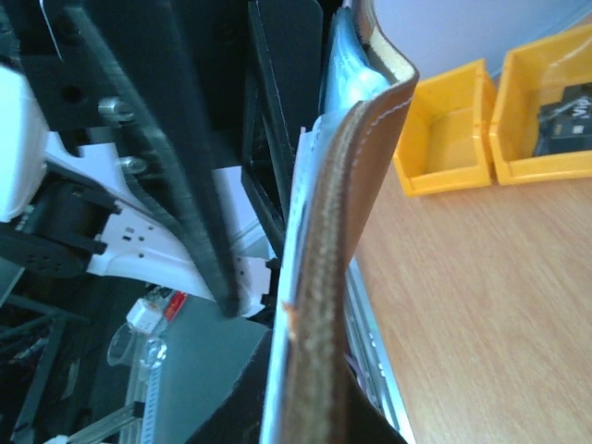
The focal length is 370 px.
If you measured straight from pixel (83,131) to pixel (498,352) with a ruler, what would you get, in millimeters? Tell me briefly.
The distance separating pixel (83,131) and pixel (498,352) is roughly 428 mm.
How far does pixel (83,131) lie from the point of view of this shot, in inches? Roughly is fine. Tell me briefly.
From the viewpoint of this photo, pixel (83,131) is 5 in away.
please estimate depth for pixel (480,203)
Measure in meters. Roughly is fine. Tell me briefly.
From the lens, pixel (480,203) is about 0.48 m away.
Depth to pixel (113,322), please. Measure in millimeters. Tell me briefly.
The distance between the lens and pixel (113,322) is 3015 mm.
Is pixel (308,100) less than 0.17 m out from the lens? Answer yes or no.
yes
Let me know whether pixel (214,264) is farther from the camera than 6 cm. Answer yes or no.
yes
